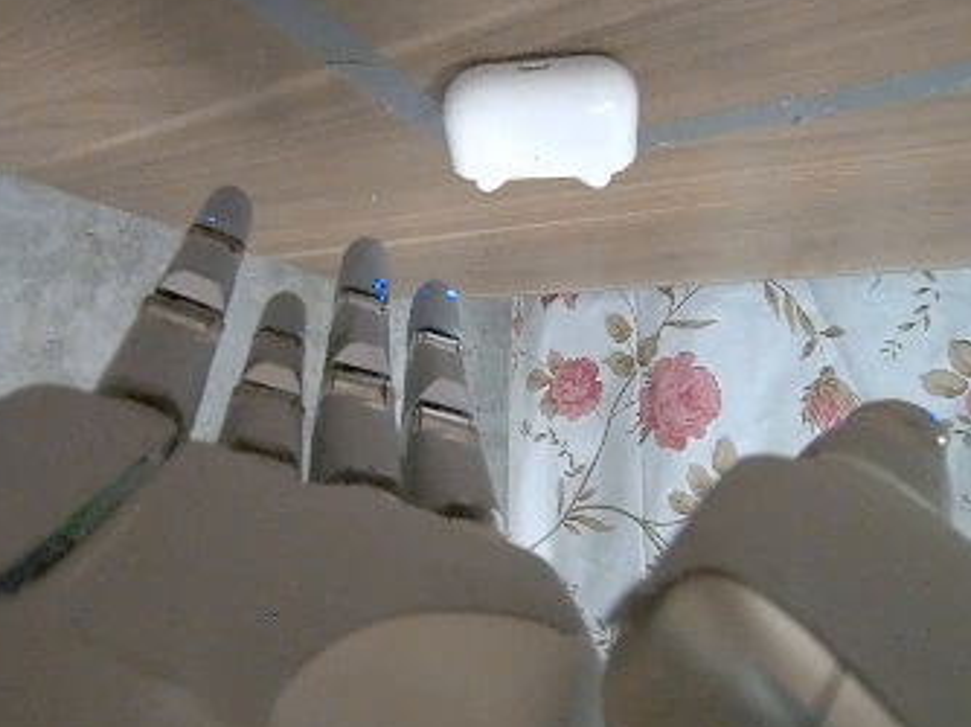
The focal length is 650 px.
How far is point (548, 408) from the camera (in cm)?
55.4
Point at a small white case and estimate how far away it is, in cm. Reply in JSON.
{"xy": [539, 111], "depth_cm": 18.9}
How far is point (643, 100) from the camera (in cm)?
21.4
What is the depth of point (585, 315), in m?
0.533
